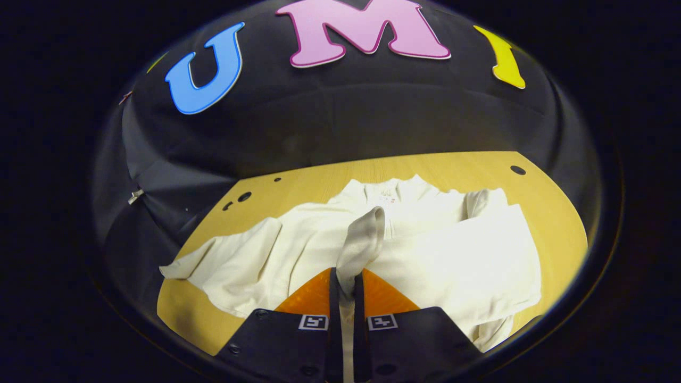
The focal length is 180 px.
Distance from camera to the spot at (404, 182): does it exceed 20 cm? Answer yes or no. Yes.
What's the distance from my viewpoint to the cream long-sleeved garment near (298, 239) (cm)? Roughly 28.9 cm.
Estimate depth: the spot at (268, 120). Measure in cm. Roughly 36.7 cm.
closer to camera: the spot at (435, 120) or the spot at (337, 311)? The spot at (337, 311).
Which lies at the greater depth: the spot at (397, 96) or the spot at (272, 298)? The spot at (397, 96).
Give the depth of the spot at (441, 140) relative to the camera. Measure in cm. Roughly 40.4 cm.
